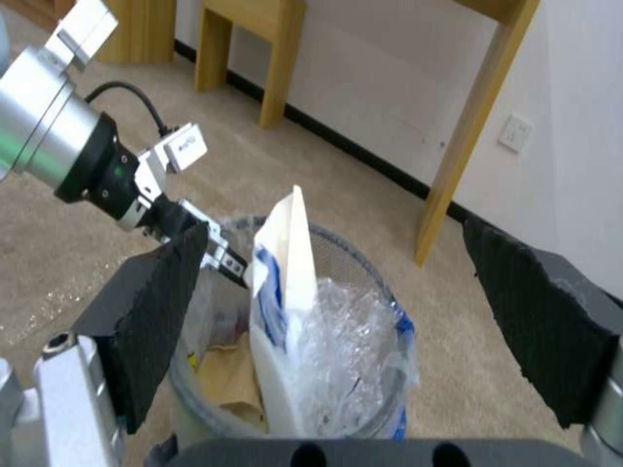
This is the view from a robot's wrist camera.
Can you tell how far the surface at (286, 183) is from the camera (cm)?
108.5 centimetres

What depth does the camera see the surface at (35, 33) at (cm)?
124.1 centimetres

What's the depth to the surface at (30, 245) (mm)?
578 millimetres

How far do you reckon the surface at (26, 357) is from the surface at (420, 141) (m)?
1.348 metres

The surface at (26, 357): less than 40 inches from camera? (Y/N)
Y

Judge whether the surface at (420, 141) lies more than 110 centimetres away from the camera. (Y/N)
Y

